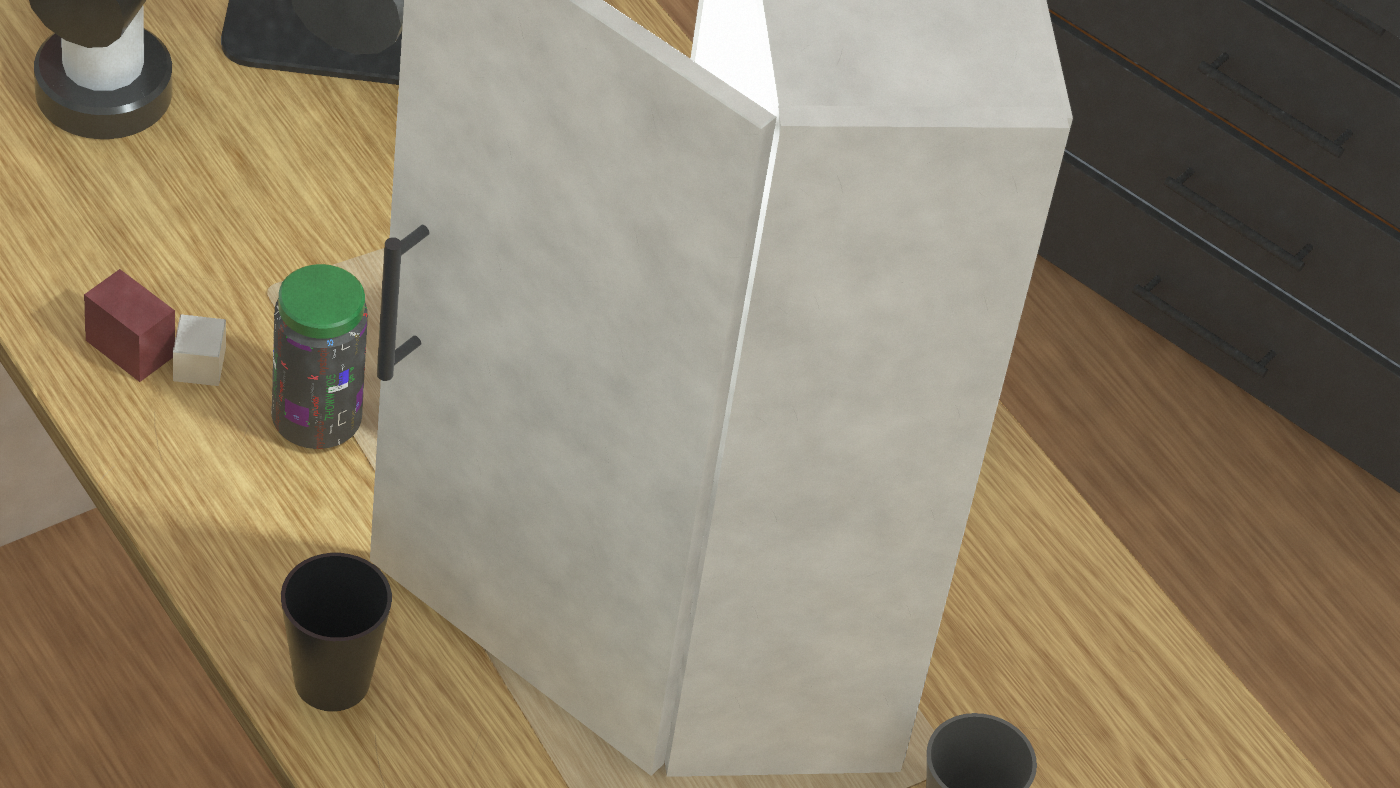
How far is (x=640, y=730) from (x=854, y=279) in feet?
1.57

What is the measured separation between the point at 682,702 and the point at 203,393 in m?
0.48

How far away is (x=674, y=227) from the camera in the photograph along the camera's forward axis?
2130mm

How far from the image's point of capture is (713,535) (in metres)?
2.31

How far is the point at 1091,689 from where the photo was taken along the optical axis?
8.536 feet

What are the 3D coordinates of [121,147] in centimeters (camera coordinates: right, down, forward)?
(-45.2, -19.3, 284.3)

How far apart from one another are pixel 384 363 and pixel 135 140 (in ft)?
1.86

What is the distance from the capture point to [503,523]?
8.031 feet

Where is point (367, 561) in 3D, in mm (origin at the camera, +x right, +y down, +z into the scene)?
(-227, 114, 2484)

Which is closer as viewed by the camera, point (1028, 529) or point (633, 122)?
point (633, 122)

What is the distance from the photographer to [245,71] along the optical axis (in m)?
2.91

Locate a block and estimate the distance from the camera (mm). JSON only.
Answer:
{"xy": [199, 350], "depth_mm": 2672}

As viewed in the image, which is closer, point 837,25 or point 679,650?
point 837,25

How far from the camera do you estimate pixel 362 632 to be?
2.44 metres

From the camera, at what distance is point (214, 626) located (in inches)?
100.60

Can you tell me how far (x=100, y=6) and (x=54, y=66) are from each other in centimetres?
12.3

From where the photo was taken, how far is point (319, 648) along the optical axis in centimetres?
244.9

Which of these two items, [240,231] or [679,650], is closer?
[679,650]
